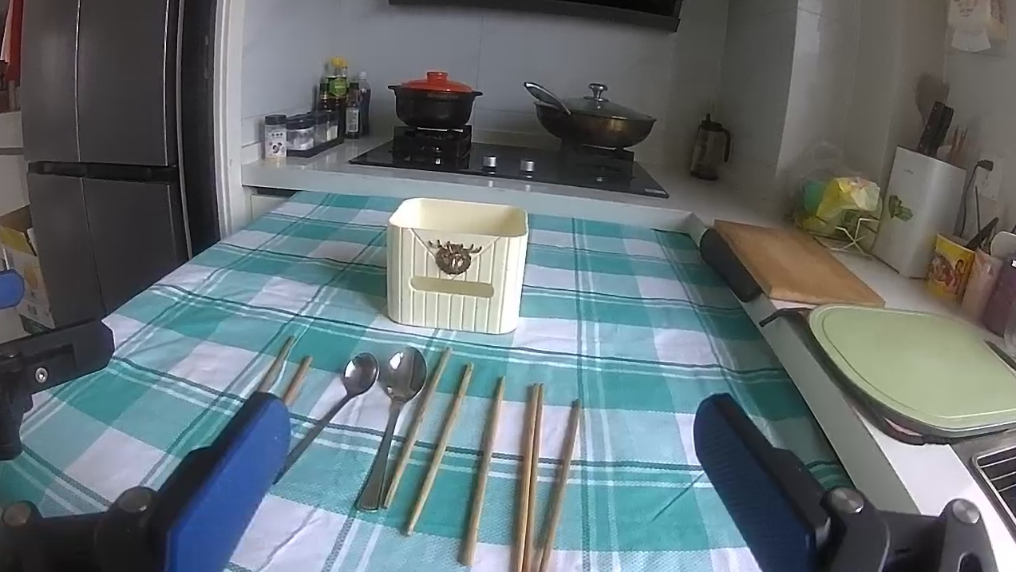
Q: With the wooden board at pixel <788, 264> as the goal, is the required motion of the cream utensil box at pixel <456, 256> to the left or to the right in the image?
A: right
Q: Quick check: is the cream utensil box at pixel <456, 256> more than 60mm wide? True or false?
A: True
